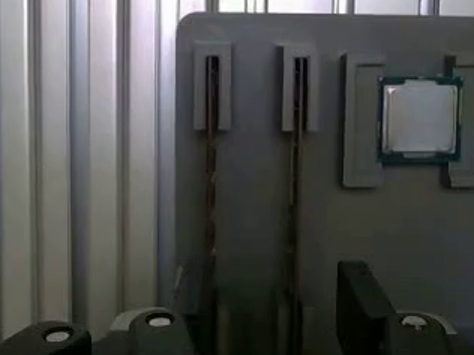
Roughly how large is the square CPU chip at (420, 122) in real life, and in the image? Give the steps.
Actual span ≈ 3.6 cm
Edges: (420, 78), (420, 162)
Apparent span = 162 - 78 = 84 px
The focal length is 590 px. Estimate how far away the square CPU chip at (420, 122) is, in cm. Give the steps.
Distance = focal length * actual span / apparent span = 590 * 3.6 / 84 = 25.3 cm
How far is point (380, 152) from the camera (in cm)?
25.7
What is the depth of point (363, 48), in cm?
26.0
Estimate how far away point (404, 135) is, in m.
0.25
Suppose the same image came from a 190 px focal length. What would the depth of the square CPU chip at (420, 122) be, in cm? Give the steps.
Distance = focal length * actual span / apparent span = 190 * 3.6 / 84 = 8.1 cm
